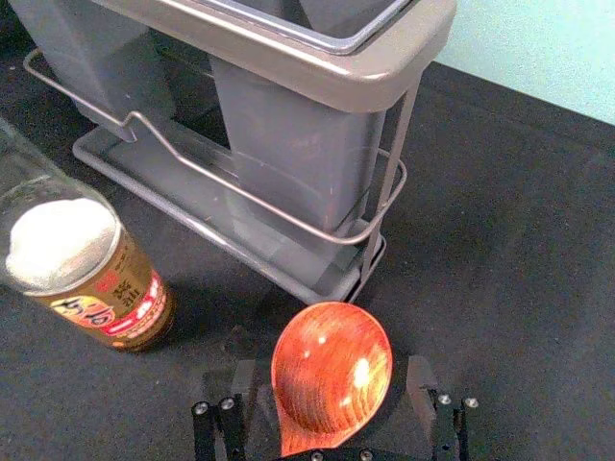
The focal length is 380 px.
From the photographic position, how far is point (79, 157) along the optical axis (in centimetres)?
27.4

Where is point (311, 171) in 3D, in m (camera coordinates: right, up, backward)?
(0.002, 0.024, -0.153)

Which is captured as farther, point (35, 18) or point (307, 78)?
point (35, 18)

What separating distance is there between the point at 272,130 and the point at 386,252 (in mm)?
138

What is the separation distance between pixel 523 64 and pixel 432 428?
34.7 centimetres

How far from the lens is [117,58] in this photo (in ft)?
0.682

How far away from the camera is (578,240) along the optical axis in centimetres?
26.1

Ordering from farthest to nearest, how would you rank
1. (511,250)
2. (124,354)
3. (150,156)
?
(150,156) > (511,250) > (124,354)

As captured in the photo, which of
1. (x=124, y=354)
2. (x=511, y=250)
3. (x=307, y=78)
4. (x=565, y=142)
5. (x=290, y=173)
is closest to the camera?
(x=307, y=78)

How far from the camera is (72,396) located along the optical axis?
0.667 feet

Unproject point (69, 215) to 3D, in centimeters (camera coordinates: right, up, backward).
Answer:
(-8.4, 0.6, -13.4)

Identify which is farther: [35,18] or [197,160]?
[197,160]

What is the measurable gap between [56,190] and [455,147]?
0.912ft

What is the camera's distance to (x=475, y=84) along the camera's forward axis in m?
0.349

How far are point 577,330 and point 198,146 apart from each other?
0.280 metres

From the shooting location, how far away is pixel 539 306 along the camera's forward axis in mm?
235

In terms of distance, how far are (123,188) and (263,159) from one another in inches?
6.17

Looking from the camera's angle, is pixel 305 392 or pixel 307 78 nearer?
pixel 307 78

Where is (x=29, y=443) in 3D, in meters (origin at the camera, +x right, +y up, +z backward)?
(-0.142, -0.109, -0.193)

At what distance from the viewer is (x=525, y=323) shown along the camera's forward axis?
0.753 ft

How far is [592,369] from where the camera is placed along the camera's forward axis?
0.708ft

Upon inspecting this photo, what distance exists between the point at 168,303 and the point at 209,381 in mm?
49

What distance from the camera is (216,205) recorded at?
25.4 centimetres
